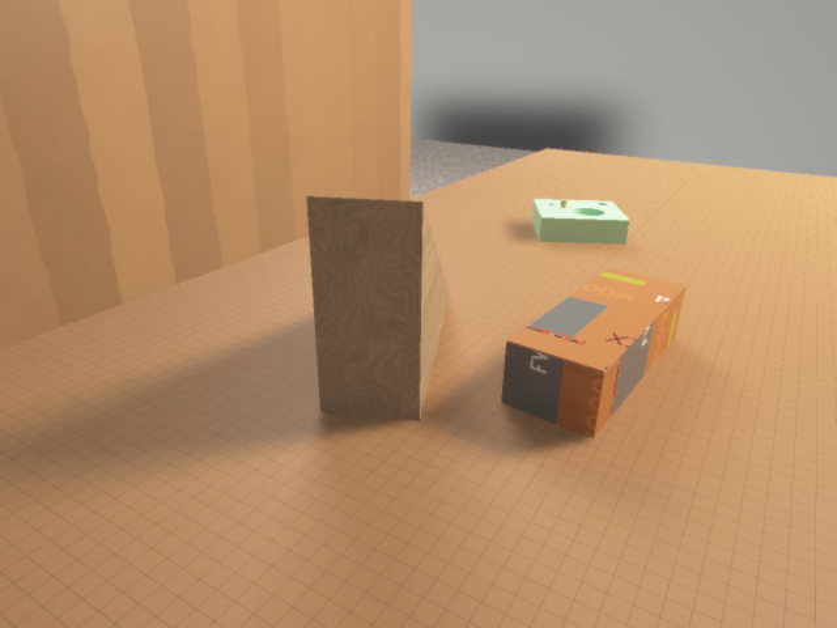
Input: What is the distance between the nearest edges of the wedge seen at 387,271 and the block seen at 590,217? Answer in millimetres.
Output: 167
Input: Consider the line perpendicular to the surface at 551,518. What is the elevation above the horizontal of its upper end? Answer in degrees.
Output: 90
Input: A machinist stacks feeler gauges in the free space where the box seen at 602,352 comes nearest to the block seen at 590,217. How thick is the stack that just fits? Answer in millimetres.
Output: 178
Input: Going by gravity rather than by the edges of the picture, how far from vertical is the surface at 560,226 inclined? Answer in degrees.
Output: 0
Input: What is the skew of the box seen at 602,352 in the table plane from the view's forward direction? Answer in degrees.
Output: 36
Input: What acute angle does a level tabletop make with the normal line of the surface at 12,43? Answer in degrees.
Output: 0
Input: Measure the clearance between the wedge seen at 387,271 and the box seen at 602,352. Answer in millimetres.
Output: 41
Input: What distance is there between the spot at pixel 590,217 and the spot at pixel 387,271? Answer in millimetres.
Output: 360
